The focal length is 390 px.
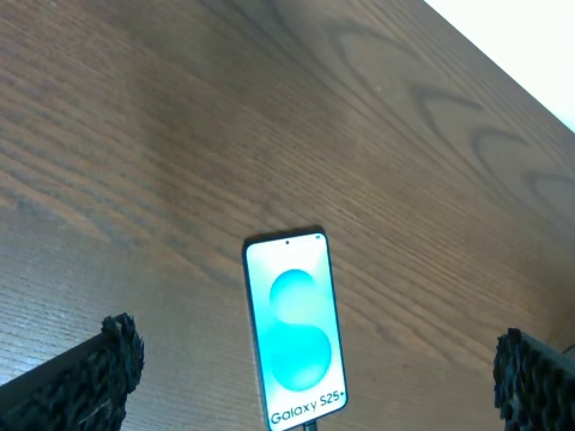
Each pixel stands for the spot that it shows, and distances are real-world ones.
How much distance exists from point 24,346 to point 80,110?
0.522 feet

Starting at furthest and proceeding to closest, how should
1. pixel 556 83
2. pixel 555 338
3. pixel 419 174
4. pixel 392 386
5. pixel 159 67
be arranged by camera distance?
pixel 555 338, pixel 556 83, pixel 419 174, pixel 392 386, pixel 159 67

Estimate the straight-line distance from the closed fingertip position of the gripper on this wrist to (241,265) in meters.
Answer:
0.226

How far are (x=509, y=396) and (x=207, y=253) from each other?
246 mm

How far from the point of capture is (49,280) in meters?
0.266

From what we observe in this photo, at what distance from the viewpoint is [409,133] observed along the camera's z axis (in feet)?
1.286

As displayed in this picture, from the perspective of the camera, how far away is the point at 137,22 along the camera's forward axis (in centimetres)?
29.5

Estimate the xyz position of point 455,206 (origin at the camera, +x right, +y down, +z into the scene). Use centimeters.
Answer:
(18.4, -1.0, 41.3)

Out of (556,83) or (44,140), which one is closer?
(44,140)

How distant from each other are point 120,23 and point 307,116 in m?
0.158

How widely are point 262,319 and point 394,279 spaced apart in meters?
0.141

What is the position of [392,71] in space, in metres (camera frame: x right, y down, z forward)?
(0.107, -0.147, 0.387)

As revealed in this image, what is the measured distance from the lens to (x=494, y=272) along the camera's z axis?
0.433m

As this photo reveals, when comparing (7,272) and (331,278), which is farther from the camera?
(331,278)

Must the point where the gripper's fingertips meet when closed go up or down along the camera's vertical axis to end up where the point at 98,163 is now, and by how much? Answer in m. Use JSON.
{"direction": "up", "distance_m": 0.070}

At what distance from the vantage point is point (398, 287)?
1.238 ft

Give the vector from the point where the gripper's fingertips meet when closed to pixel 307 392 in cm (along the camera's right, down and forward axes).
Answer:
(1.0, 11.4, 22.8)

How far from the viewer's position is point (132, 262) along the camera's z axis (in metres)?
0.286

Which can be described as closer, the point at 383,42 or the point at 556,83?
the point at 383,42

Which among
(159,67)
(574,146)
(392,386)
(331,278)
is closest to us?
(159,67)

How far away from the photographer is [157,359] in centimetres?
28.9

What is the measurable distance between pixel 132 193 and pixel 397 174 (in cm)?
24.2

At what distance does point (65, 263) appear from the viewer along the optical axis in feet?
0.888

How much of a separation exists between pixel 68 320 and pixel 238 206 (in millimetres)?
140

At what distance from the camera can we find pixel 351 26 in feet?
1.214

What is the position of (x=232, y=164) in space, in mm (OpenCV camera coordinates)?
(-43, -41, 318)

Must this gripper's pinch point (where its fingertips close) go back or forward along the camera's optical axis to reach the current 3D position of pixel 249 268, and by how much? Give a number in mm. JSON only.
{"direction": "forward", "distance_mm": 217}
